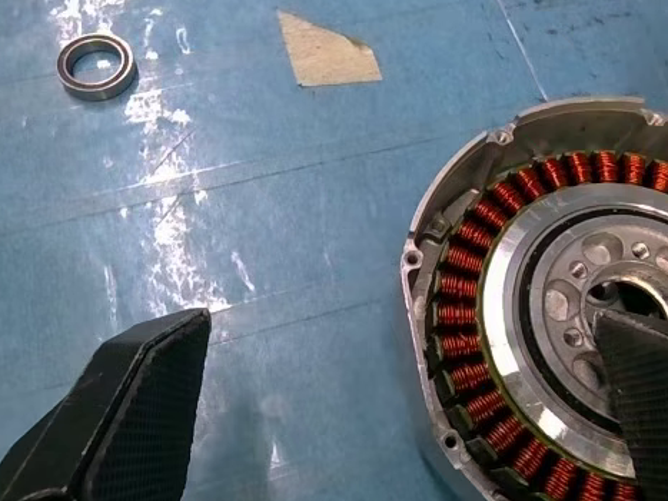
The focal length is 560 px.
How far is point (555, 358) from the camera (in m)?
0.105
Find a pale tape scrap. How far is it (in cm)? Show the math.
Location: (328, 49)
Endpoints: (286, 50), (365, 44)
Size in pixels = √((365 − 286)² + (50 − 44)²) = 79 px
Physical size ≈ 2.4 cm
Distance from the camera = focal length × physical size / size in pixels = 560 × 2.4 / 79 = 17.0 cm
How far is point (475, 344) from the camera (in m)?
0.109
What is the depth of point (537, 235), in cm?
11.3
